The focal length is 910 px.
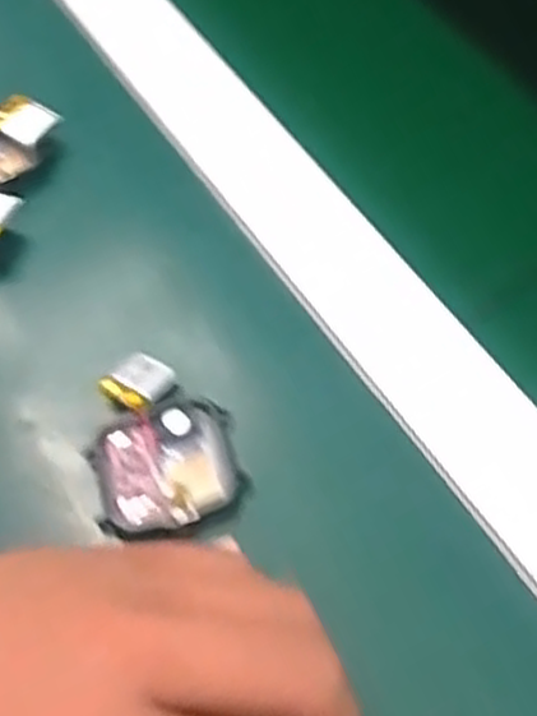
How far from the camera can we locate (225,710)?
0.223 m

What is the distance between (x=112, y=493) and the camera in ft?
0.990

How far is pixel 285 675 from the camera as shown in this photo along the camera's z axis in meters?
0.232

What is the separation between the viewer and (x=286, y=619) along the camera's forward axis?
0.808 ft

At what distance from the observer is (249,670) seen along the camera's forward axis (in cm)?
23.1

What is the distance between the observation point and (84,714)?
217mm

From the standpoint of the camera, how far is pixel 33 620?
0.240m

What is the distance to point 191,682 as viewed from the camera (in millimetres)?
225
